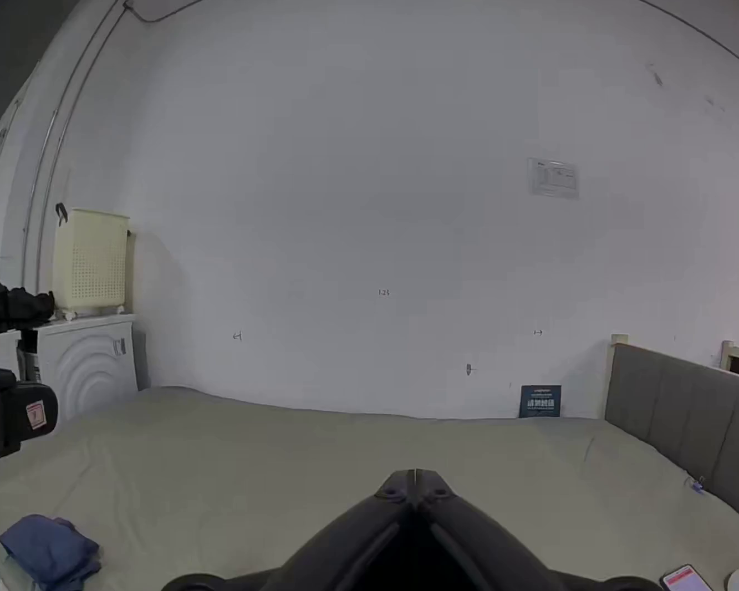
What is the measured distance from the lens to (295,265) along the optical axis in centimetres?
125.3

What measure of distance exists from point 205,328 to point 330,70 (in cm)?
129.3

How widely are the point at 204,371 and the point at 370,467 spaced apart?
98.1cm

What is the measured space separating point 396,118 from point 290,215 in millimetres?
590

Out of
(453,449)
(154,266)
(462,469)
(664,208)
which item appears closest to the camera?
(462,469)

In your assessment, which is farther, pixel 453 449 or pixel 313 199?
pixel 313 199

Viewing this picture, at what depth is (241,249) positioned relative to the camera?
1.299m

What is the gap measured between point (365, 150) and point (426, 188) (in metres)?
0.298

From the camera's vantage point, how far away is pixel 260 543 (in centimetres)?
42.5

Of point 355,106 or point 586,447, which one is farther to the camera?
point 355,106

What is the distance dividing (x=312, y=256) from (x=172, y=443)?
32.88 inches

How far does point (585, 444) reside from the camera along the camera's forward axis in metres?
0.730

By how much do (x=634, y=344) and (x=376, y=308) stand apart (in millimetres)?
1115

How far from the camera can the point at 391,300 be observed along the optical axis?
118.5 cm

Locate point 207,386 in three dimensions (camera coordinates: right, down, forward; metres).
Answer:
(-0.767, 0.396, 1.320)

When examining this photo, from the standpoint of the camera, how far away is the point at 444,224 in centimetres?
115.8

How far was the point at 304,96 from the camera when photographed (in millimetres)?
1263

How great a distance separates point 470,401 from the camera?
1122 mm

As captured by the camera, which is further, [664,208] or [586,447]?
[664,208]

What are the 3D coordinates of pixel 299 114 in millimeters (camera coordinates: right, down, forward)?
(-332, -809, 1265)

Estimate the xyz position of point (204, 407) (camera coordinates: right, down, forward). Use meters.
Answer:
(-0.667, 0.414, 1.100)

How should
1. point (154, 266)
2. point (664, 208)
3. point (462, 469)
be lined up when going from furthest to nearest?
point (154, 266) → point (664, 208) → point (462, 469)

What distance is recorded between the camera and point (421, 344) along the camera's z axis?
1.162 metres
